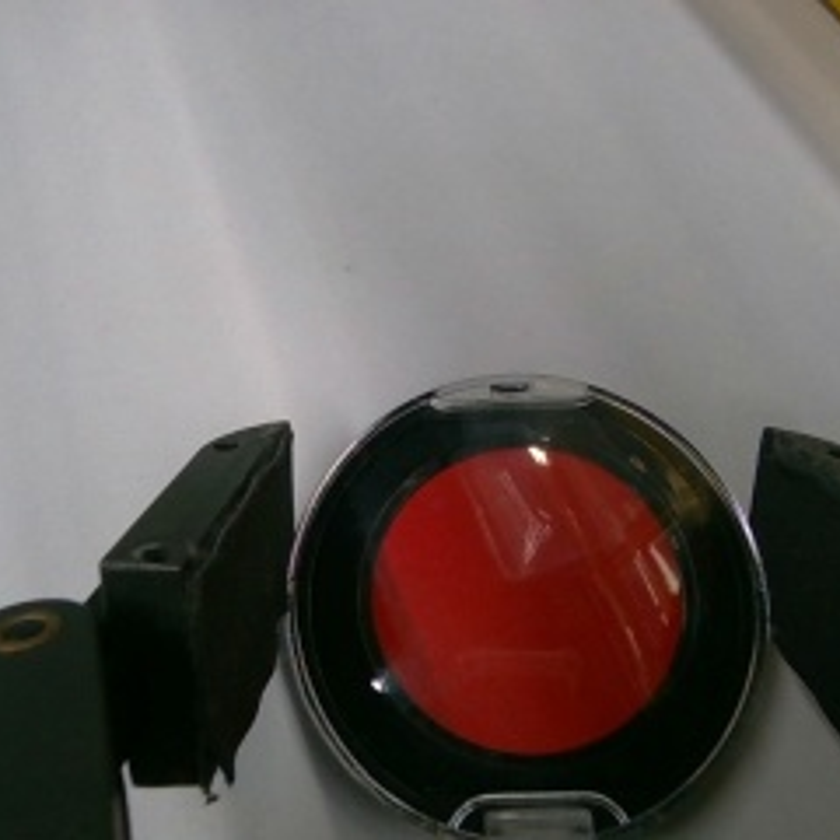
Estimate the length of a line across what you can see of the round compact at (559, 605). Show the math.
Actual span ≈ 5.0 cm
Opposite edges: (292, 605), (761, 605)
Span in pixels = 761 − 292 = 469 px
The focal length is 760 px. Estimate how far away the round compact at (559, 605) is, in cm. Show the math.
Distance = focal length × actual span / span in pixels = 760 × 5.0 / 469 = 8.1 cm
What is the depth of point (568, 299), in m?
0.13
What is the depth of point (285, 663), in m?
0.09
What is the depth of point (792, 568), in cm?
8.2
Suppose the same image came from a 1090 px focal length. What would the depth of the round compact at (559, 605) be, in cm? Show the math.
Distance = focal length × actual span / span in pixels = 1090 × 5.0 / 469 = 11.6 cm
